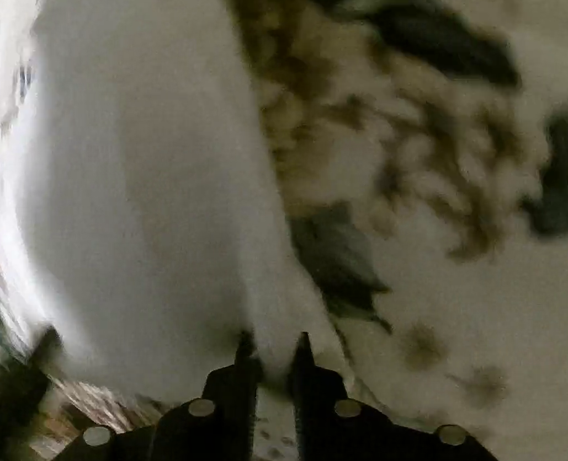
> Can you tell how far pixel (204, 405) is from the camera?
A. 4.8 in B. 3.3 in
B. 3.3 in
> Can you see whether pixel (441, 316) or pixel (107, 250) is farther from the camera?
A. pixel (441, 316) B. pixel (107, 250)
B. pixel (107, 250)
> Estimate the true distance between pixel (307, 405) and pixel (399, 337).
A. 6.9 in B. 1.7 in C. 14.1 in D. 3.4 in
B. 1.7 in
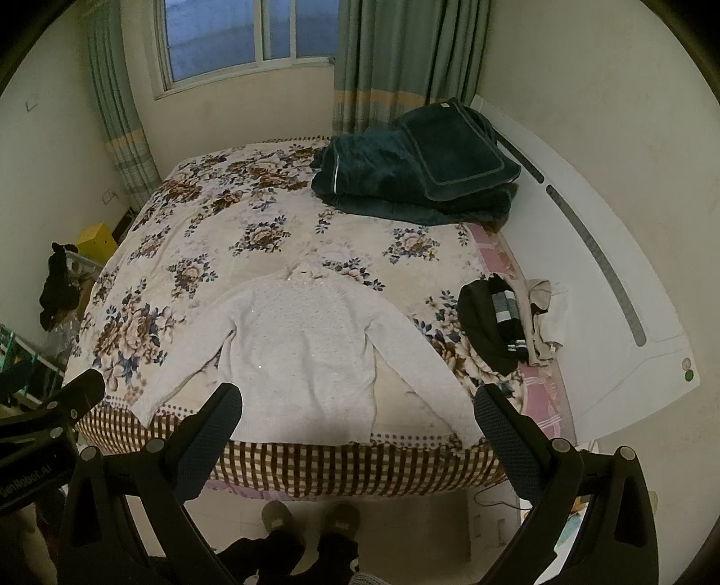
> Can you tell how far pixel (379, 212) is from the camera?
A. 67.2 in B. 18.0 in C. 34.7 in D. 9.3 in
C. 34.7 in
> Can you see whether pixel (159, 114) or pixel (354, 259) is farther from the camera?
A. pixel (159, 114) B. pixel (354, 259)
A. pixel (159, 114)
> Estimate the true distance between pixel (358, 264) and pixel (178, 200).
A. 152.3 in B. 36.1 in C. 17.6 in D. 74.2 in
B. 36.1 in
